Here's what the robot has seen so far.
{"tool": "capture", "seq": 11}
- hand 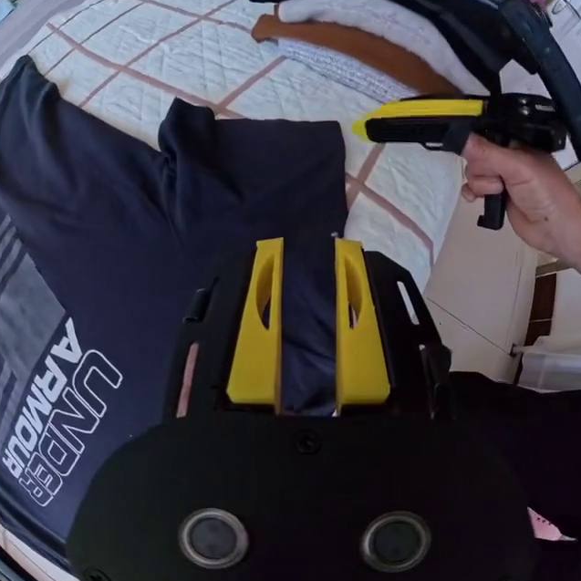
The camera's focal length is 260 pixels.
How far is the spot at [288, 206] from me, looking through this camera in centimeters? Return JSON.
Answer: {"value_cm": 31.7}
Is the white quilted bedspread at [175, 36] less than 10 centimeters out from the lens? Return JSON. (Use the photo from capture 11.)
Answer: {"value": false}
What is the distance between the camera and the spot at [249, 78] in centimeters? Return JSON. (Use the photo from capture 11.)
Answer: {"value_cm": 33.2}
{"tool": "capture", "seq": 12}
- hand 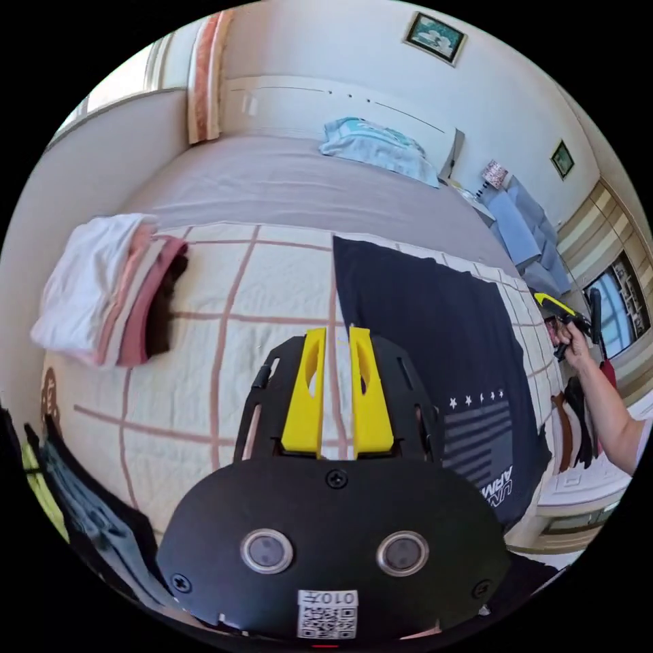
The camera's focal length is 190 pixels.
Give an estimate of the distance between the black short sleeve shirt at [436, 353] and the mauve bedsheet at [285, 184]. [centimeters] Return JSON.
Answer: {"value_cm": 71.0}
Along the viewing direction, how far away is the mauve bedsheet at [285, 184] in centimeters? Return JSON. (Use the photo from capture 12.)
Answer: {"value_cm": 54.9}
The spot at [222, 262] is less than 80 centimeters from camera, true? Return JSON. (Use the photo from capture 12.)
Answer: {"value": true}
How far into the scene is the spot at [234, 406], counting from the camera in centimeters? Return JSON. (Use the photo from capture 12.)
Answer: {"value_cm": 24.0}
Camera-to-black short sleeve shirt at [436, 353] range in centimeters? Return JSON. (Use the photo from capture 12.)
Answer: {"value_cm": 35.3}
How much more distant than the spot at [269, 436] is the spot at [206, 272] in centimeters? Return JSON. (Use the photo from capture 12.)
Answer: {"value_cm": 26.6}
